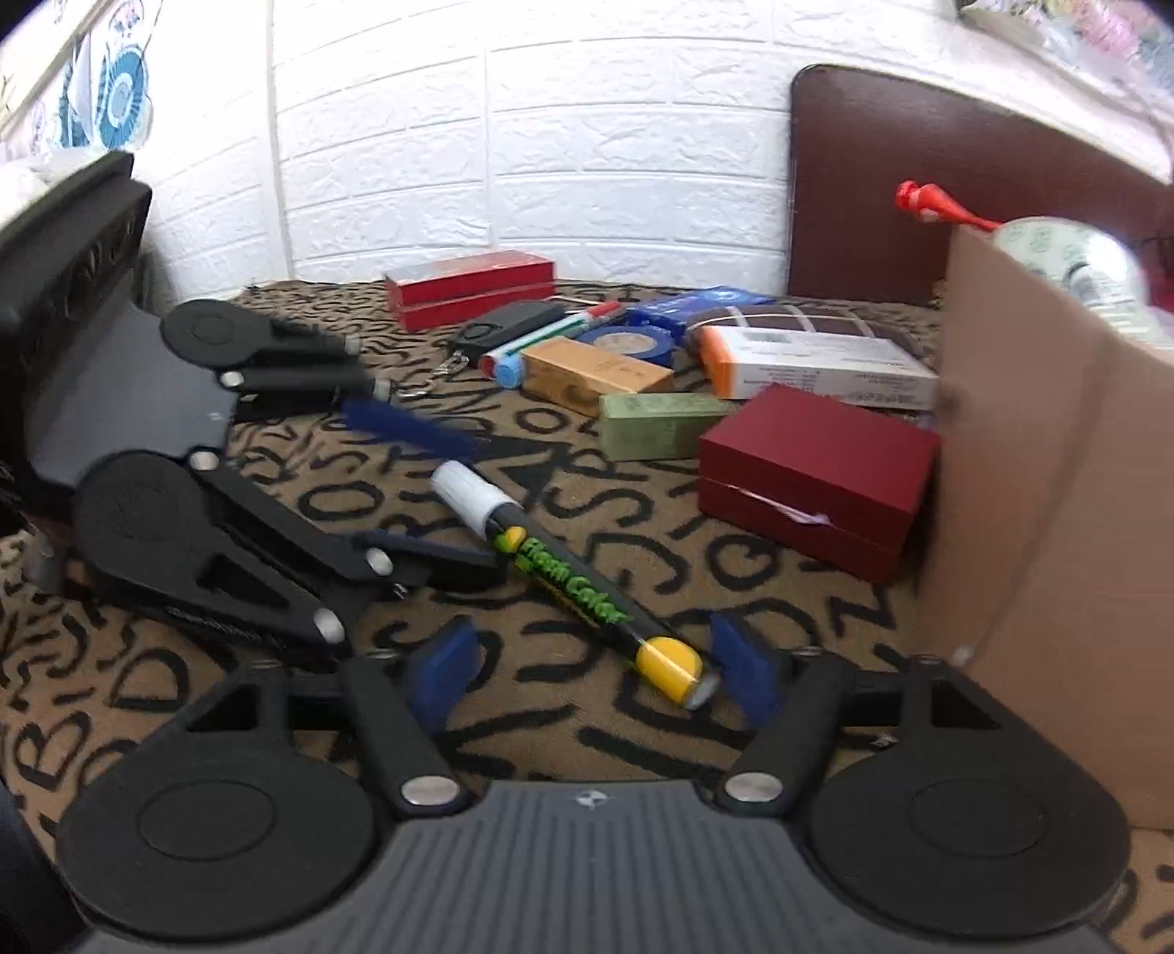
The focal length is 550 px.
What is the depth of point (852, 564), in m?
0.16
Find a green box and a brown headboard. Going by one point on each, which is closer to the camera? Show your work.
Green box: at (660, 425), depth ~ 21.4 cm
Brown headboard: at (866, 183), depth ~ 37.2 cm
Depths: 21.4 < 37.2
Closer: green box
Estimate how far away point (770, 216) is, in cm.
42.8
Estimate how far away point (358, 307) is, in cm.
43.4
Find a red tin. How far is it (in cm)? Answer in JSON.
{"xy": [469, 287], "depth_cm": 37.6}
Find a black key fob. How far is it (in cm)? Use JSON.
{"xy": [506, 326], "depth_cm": 30.5}
